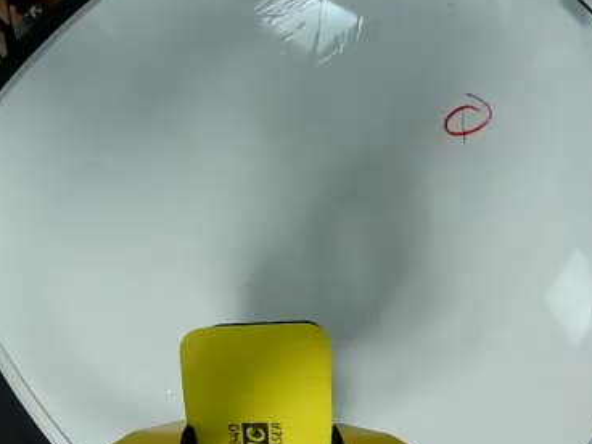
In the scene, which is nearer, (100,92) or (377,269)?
(377,269)

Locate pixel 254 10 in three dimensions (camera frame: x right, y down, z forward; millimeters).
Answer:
(-25, -157, 213)

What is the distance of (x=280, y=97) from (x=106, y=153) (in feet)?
0.38

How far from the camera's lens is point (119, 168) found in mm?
189

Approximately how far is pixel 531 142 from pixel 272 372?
22.8 centimetres

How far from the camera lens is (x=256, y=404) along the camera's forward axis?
0.284ft

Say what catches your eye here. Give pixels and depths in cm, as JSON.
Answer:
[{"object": "yellow eraser", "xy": [254, 369], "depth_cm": 9.0}]

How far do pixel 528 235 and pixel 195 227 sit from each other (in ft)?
0.67

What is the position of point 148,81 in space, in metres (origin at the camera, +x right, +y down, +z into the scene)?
(-0.095, -0.100, 0.202)

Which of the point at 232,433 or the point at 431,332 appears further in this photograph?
the point at 431,332

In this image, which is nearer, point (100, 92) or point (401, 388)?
point (401, 388)

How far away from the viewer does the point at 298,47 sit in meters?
0.20

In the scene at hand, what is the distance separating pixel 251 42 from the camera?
20.6cm

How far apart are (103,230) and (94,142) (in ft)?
0.21

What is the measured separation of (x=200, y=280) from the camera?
0.574 feet

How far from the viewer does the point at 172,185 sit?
0.19 m

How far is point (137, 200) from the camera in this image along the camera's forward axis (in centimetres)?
18.4

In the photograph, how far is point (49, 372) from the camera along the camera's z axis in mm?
163
